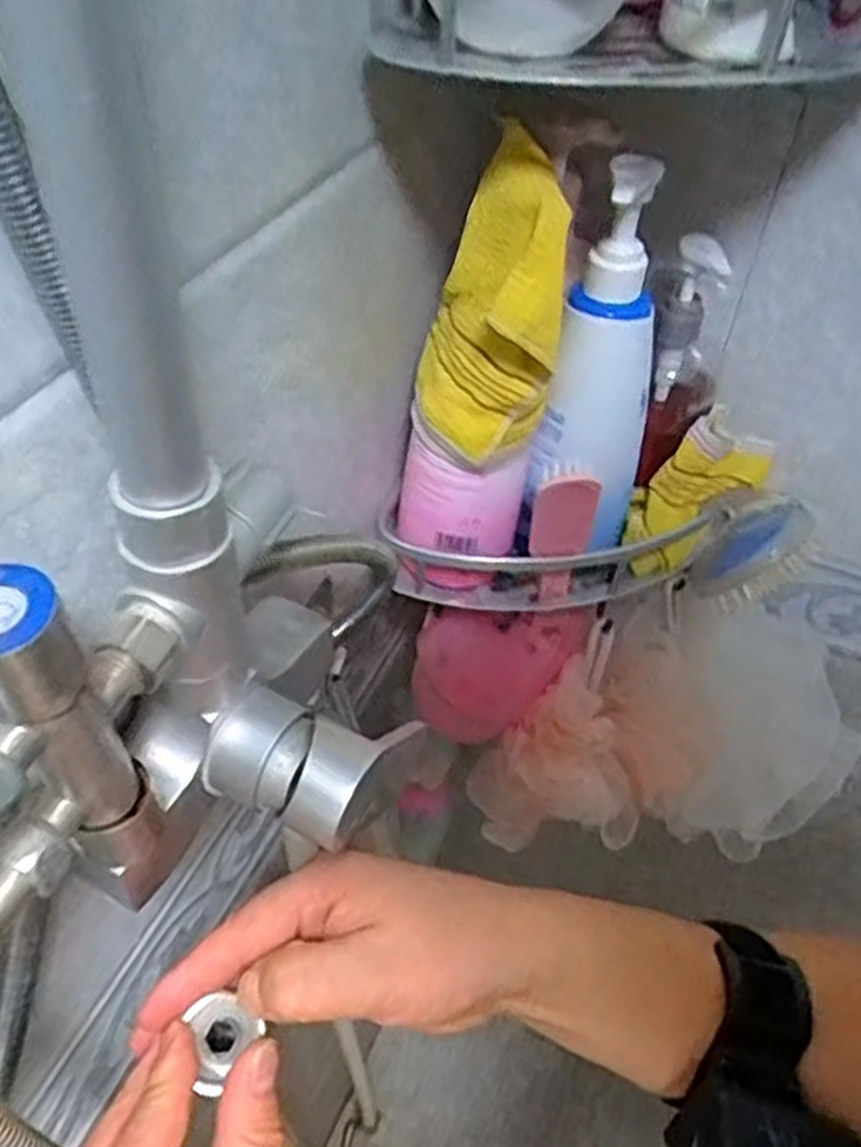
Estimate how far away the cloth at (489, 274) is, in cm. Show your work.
Edge pixels: (552, 163), (458, 457)
Actual span ≈ 14.9 cm
Span in pixels = √((552 − 458)² + (457 − 163)²) = 309 px
Focal length ≈ 850 px
Distance = focal length × actual span / span in pixels = 850 × 14.9 / 309 = 41.0 cm
